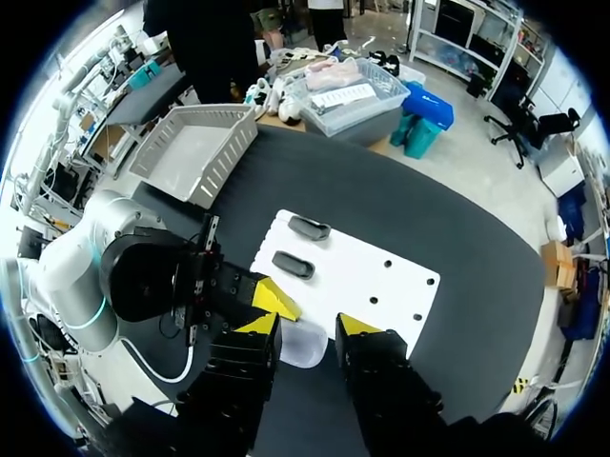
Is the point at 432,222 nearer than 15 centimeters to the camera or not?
no
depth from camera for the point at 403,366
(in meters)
0.06
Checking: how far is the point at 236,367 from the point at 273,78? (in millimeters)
1183
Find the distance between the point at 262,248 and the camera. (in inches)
13
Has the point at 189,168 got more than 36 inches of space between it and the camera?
no
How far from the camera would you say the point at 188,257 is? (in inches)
6
